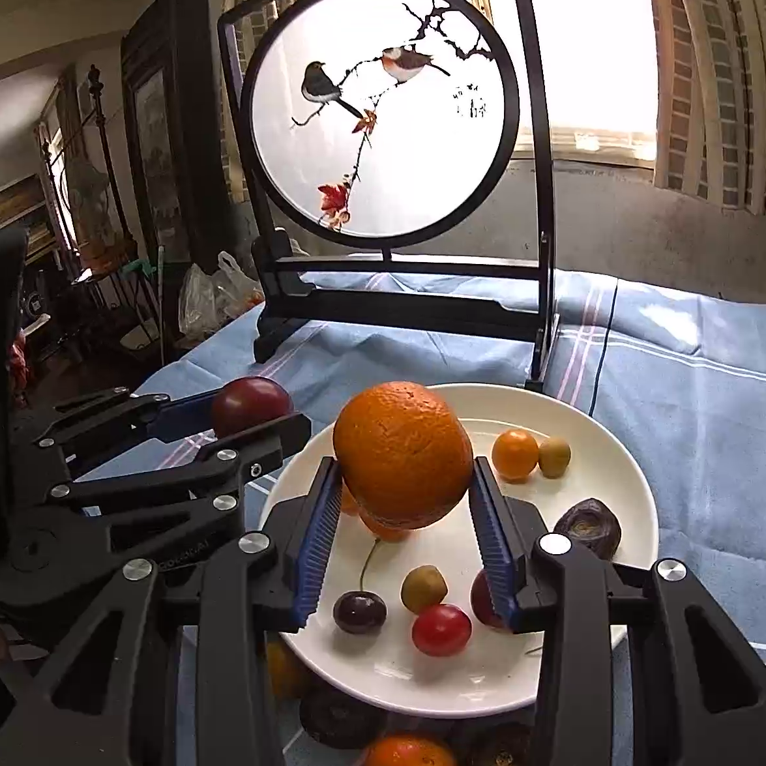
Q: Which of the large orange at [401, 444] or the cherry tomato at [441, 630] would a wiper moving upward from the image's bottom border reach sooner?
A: The cherry tomato
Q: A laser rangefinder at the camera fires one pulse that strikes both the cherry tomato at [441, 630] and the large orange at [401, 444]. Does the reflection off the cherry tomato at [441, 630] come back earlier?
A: No
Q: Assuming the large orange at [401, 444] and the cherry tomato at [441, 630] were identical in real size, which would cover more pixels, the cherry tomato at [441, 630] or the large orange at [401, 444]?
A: The large orange
